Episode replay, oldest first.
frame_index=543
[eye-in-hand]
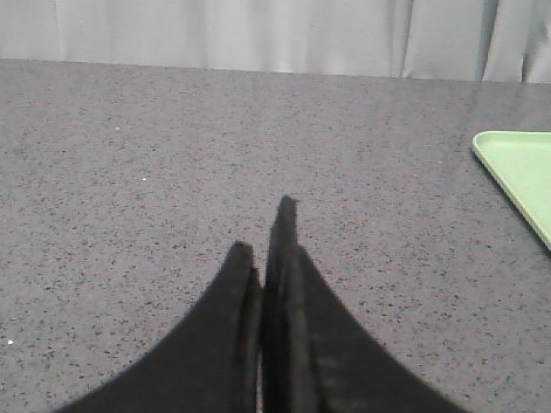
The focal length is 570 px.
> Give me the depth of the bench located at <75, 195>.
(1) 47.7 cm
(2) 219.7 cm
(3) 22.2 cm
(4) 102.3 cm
(1) 47.7 cm
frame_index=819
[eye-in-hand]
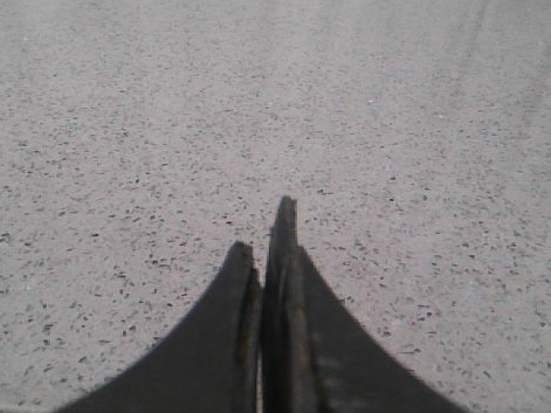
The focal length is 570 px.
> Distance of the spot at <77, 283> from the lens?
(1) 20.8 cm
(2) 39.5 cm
(1) 20.8 cm
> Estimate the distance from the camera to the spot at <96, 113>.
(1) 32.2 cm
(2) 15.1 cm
(1) 32.2 cm
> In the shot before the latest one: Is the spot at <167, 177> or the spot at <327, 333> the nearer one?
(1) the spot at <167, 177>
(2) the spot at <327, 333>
(2) the spot at <327, 333>
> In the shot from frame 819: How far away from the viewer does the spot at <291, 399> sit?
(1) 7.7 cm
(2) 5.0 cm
(1) 7.7 cm
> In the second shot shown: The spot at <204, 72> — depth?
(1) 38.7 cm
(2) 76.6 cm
(1) 38.7 cm
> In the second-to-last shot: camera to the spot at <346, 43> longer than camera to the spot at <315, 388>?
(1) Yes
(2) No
(1) Yes
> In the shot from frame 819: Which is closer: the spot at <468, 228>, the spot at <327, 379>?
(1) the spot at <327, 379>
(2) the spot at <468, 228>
(1) the spot at <327, 379>
